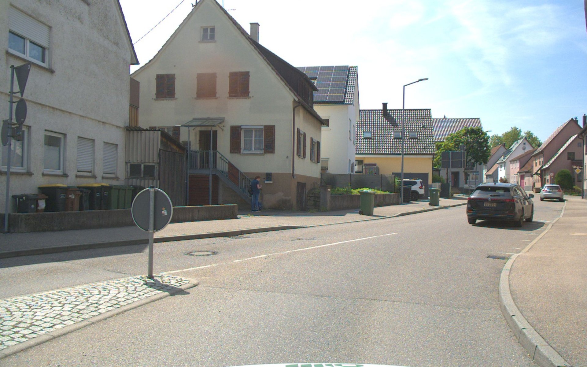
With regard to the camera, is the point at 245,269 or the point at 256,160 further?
the point at 256,160

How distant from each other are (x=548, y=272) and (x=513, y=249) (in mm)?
3707

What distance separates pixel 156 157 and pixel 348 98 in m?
18.7

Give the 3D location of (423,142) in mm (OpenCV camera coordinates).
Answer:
(12127, -3512, 47805)

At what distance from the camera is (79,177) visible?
16898 millimetres

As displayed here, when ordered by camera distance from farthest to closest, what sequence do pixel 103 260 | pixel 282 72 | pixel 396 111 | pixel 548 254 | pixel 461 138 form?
1. pixel 461 138
2. pixel 396 111
3. pixel 282 72
4. pixel 548 254
5. pixel 103 260

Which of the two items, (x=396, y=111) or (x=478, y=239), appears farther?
(x=396, y=111)

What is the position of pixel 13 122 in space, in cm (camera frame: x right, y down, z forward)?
(-775, -152, 1345)

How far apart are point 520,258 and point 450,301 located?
145 inches

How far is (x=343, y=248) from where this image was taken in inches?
428

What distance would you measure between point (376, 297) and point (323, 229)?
8.92 meters

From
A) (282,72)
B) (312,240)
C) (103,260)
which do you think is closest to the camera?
(103,260)

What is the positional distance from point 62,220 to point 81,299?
7.55 m

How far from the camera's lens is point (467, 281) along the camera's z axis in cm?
760

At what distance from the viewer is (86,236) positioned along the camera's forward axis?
1161 cm

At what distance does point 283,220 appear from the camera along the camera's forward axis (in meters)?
18.2

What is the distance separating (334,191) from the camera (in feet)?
96.2

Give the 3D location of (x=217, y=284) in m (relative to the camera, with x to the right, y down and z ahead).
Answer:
(-1.13, 1.38, 6.91)

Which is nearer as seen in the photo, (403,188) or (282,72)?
(282,72)

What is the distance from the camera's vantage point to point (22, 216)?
37.7 feet

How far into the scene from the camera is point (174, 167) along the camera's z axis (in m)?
22.2

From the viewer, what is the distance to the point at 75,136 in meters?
16.7

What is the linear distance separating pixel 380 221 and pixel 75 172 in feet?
37.2
